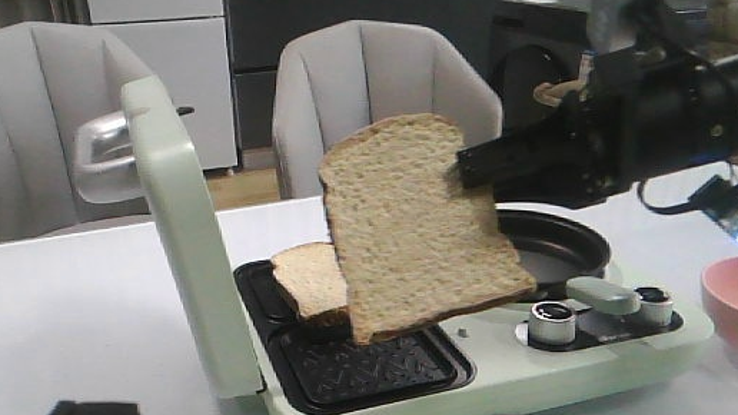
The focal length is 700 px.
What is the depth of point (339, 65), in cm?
143.2
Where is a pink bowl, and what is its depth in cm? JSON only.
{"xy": [732, 321], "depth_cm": 56.3}
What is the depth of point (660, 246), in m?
0.803
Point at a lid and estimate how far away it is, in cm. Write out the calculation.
Position in the image: (170, 171)
Edges: (164, 247), (219, 229)
Size in the image = √((219 − 164)² + (247 − 229)²) = 58 px
True size ≈ 2.9 cm
Depth = focal length × true size / size in the image = 700 × 2.9 / 58 = 35.0 cm
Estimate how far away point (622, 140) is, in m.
0.383
